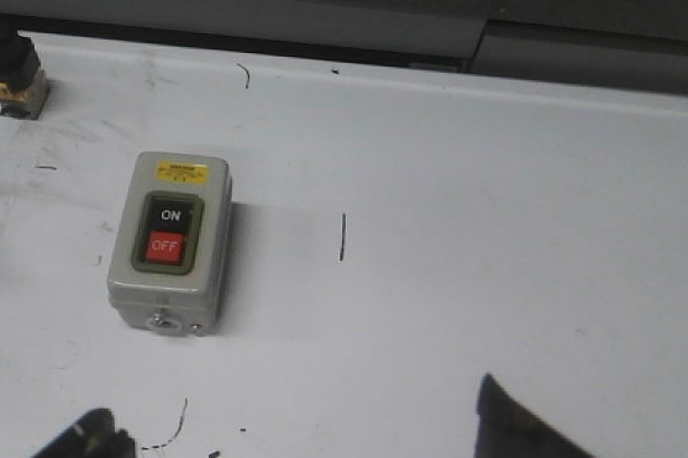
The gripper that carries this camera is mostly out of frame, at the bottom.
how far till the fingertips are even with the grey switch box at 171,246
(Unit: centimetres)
21.6 centimetres

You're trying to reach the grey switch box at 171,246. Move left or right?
left

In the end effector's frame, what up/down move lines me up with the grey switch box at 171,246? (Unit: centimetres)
2.6 centimetres down

